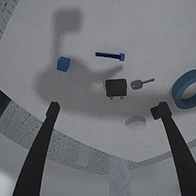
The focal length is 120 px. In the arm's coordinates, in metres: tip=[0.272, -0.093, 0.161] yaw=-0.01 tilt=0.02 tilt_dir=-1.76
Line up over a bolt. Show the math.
Bolt: at (111, 55)
Going straight down, the gripper lands at: (109, 56)
Error right in the picture ≈ 0.005 m
Error up in the picture ≈ 0.004 m
Picture right, in the arm's axes = (cos(yaw), sin(yaw)) = (cos(-0.01), sin(-0.01)) = (1.000, -0.010)
Picture up, in the arm's axes = (-sin(yaw), cos(yaw)) = (0.010, 1.000)
Move = error right × picture right + error up × picture up = 0.005 × (1.000, -0.010) + 0.004 × (0.010, 1.000) = (0.005, 0.004) m
Target = tip + move = (0.272, -0.093) + (0.005, 0.004) = (0.277, -0.089) m
Length of the move = √(0.005² + 0.004²) = 0.006 m
Lined up before moving (within 0.02 m)? 0.006 < 0.02, so yes
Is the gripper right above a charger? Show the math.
Charger: at (116, 88)
Going straight down, the gripper lands at: (109, 56)
Error right in the picture ≈ 0.014 m
Error up in the picture ≈ -0.054 m
Picture right, in the arm's axes = (cos(yaw), sin(yaw)) = (cos(-0.01), sin(-0.01)) = (1.000, -0.010)
Picture up, in the arm's axes = (-sin(yaw), cos(yaw)) = (0.010, 1.000)
Move = error right × picture right + error up × picture up = 0.014 × (1.000, -0.010) + (-0.054) × (0.010, 1.000) = (0.013, -0.054) m
Target = tip + move = (0.272, -0.093) + (0.013, -0.054) = (0.285, -0.147) m
Length of the move = √(0.013² + (-0.054)²) = 0.056 m
Lined up (within 0.02 m)? 0.056 ≥ 0.02, so no
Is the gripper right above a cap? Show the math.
Cap: at (136, 123)
Going straight down, the gripper lands at: (109, 56)
Error right in the picture ≈ 0.074 m
Error up in the picture ≈ -0.177 m
Picture right, in the arm's axes = (cos(yaw), sin(yaw)) = (cos(-0.01), sin(-0.01)) = (1.000, -0.010)
Picture up, in the arm's axes = (-sin(yaw), cos(yaw)) = (0.010, 1.000)
Move = error right × picture right + error up × picture up = 0.074 × (1.000, -0.010) + (-0.177) × (0.010, 1.000) = (0.072, -0.178) m
Target = tip + move = (0.272, -0.093) + (0.072, -0.178) = (0.344, -0.271) m
Length of the move = √(0.072² + (-0.178)²) = 0.192 m
Lined up (within 0.02 m)? 0.192 ≥ 0.02, so no
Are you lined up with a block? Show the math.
Block: at (63, 64)
Going straight down, the gripper lands at: (109, 56)
Error right in the picture ≈ -0.078 m
Error up in the picture ≈ -0.006 m
Picture right, in the arm's axes = (cos(yaw), sin(yaw)) = (cos(-0.01), sin(-0.01)) = (1.000, -0.010)
Picture up, in the arm's axes = (-sin(yaw), cos(yaw)) = (0.010, 1.000)
Move = error right × picture right + error up × picture up = -0.078 × (1.000, -0.010) + (-0.006) × (0.010, 1.000) = (-0.078, -0.005) m
Target = tip + move = (0.272, -0.093) + (-0.078, -0.005) = (0.194, -0.098) m
Length of the move = √((-0.078)² + (-0.005)²) = 0.078 m
Lined up (within 0.02 m)? 0.078 ≥ 0.02, so no
